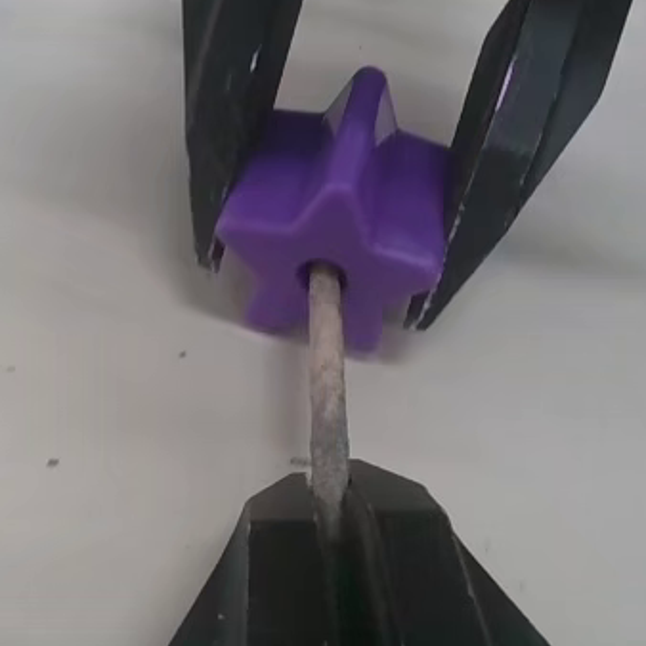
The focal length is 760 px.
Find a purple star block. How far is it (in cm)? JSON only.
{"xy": [339, 188], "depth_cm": 9.7}
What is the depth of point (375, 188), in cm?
10.6
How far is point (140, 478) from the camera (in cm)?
10.4
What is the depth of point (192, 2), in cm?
10.4
